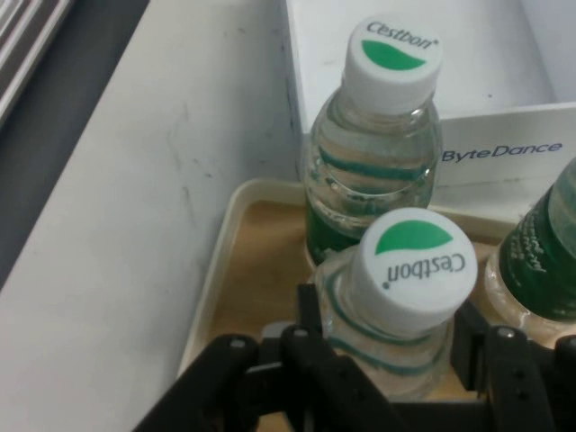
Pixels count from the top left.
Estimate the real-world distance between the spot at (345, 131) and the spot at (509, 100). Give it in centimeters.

24.5

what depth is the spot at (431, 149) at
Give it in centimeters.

21.3

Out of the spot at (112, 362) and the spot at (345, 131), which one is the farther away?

spot at (112, 362)

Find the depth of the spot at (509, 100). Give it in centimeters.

40.1

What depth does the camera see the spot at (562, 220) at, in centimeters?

23.8

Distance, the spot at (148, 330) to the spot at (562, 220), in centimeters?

23.8

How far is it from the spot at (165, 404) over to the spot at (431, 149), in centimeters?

14.8

